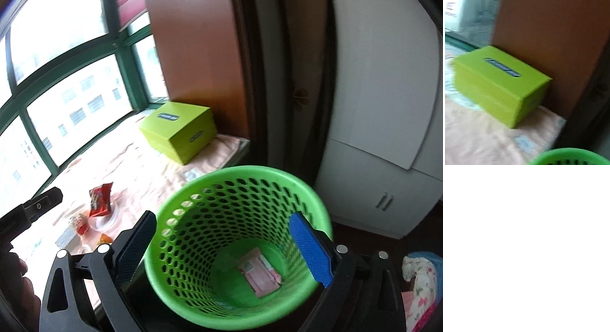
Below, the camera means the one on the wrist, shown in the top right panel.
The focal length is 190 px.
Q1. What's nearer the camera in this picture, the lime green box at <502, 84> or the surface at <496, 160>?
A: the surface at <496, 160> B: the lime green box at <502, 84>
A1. A

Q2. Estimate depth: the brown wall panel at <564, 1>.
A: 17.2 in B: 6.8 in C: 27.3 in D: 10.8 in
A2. A

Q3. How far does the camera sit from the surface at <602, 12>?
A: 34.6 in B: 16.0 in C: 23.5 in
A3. B

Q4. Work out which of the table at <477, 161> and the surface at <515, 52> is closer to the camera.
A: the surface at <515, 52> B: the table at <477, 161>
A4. B

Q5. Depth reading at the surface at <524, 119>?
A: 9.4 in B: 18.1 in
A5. B

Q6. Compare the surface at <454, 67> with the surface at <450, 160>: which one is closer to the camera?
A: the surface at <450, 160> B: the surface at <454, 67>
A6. A

